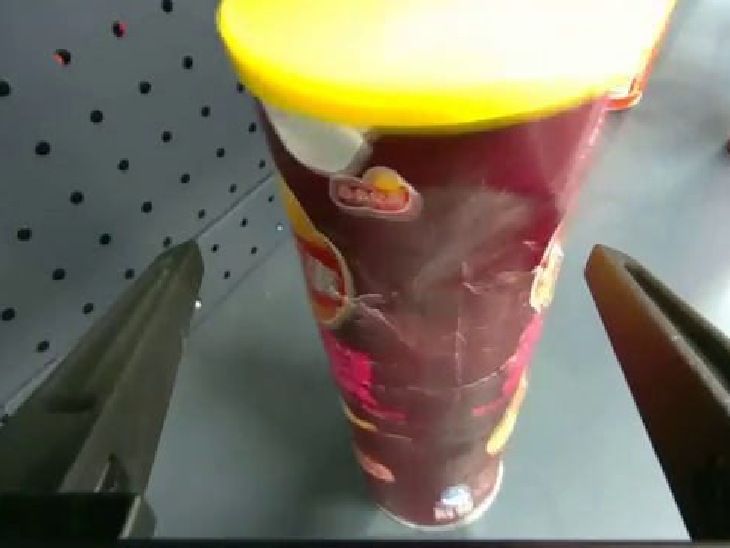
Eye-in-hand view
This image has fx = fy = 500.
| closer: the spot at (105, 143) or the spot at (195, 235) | the spot at (105, 143) |
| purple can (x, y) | (423, 335) |
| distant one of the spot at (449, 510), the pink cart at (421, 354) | pink cart not found |
